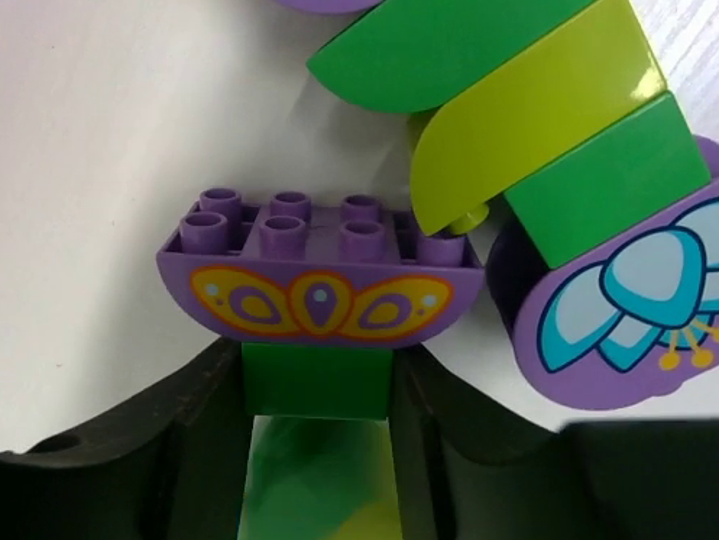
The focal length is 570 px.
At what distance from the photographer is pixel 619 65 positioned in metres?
0.093

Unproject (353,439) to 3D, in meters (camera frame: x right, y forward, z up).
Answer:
(-0.001, 0.135, -0.040)

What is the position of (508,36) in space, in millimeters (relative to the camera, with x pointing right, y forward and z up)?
(24, 92, 38)

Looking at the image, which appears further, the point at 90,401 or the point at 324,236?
the point at 90,401

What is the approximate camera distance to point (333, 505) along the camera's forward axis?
132mm

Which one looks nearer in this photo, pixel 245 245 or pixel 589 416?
pixel 245 245

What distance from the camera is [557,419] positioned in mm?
164

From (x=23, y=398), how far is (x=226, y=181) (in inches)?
3.79

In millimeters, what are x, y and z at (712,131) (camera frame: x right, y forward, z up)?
(79, 127, 31)

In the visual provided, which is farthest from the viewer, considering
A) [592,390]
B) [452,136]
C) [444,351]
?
[444,351]

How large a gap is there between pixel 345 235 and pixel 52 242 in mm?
84

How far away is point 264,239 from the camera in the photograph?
0.111 meters

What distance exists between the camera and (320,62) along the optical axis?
0.095 meters

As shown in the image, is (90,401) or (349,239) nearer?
(349,239)

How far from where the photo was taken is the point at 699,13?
11.7cm

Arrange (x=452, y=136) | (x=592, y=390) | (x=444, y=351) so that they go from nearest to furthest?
(x=452, y=136) < (x=592, y=390) < (x=444, y=351)

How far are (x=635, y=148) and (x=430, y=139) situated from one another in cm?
3.5

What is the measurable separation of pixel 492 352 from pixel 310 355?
0.058m

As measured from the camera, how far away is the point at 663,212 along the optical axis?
104mm

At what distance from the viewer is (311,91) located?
0.126 meters

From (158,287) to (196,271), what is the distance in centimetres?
4.6

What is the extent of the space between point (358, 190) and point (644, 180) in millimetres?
61

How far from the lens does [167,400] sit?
0.092 m
